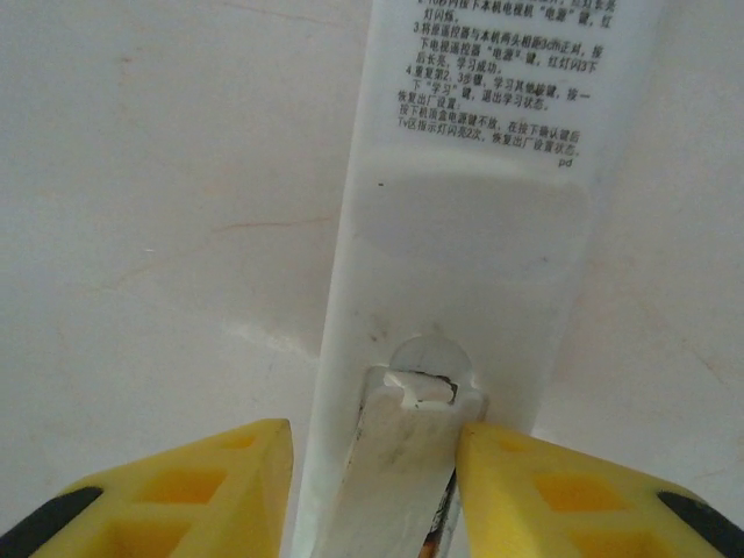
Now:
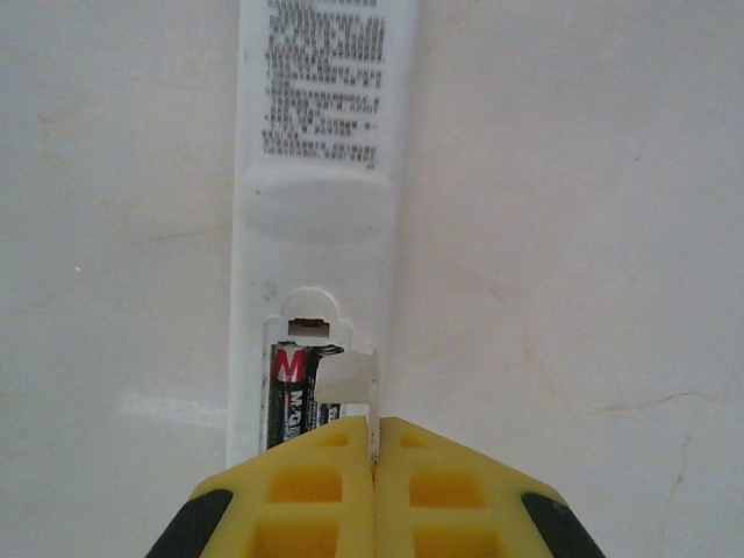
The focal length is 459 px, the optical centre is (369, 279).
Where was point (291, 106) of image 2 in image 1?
[450, 53]
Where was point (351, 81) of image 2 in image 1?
[559, 16]
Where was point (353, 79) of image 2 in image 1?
[564, 11]
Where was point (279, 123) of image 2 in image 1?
[428, 81]
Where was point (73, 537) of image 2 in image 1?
hidden
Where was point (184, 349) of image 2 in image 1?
[263, 366]
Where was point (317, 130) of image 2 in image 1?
[487, 97]
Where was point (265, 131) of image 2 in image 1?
[404, 93]
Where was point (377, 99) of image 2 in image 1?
[598, 49]
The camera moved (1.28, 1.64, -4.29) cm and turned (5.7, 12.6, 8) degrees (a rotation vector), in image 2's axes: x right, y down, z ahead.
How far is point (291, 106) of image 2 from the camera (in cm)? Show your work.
Same point in image 1: (450, 53)
Lens distortion: small
Without the rotation = (450, 53) rotated by (-5.7, -12.6, -8) degrees = (320, 107)
Shift in x = 320 - 291 = 29 px
Pixels from centre = 320 - 369 = -49 px
Depth = (focal length * move right - pixels from centre * move ahead) / shift = (459 * 1.28 - (-49) * (-4.29)) / 29 = (587.52 - 210.21) / 29 = 377.31 / 29 = 13.0 cm
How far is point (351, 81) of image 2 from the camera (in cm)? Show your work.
Same point in image 1: (559, 16)
Lens distortion: small
Without the rotation = (559, 16) rotated by (-5.7, -12.6, -8) degrees = (412, 71)
Shift in x = 412 - 351 = 61 px
Pixels from centre = 412 - 369 = 43 px
Depth = (focal length * move right - pixels from centre * move ahead) / shift = (459 * 1.28 - 43 * (-4.29)) / 61 = (587.52 - (-184.47)) / 61 = 771.99 / 61 = 12.7 cm
